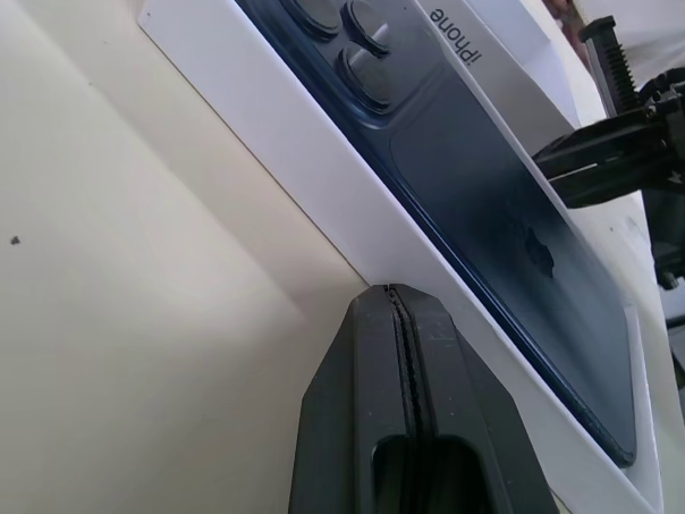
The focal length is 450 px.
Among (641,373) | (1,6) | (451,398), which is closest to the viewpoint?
(451,398)

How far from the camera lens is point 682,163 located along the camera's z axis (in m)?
0.17

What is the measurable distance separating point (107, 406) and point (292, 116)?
0.205 ft

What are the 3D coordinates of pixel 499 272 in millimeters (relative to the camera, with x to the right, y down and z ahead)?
(36, 4, 102)

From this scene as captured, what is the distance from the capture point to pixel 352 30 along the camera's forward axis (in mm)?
106

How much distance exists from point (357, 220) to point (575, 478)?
81 mm

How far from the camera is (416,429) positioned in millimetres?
59

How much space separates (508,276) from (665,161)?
0.12 meters

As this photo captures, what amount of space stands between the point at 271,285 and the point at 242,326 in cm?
1.3

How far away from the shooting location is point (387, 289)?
91mm

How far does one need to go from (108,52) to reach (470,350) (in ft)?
0.31

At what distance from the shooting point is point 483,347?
0.310 ft

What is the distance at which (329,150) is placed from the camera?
9.1 cm

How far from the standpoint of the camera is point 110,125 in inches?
3.51

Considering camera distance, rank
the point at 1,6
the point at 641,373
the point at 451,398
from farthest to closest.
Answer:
1. the point at 641,373
2. the point at 1,6
3. the point at 451,398

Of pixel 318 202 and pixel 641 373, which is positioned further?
pixel 641 373

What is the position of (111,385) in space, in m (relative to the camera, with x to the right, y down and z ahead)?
(-0.036, 0.020, 0.069)

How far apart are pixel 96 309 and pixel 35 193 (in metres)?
0.02

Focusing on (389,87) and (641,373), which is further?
(641,373)

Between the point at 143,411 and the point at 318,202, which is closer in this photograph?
the point at 143,411

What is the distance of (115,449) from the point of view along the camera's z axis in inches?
2.61

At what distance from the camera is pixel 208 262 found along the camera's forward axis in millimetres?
89

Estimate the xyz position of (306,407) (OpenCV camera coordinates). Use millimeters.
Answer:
(-5, 21, 63)
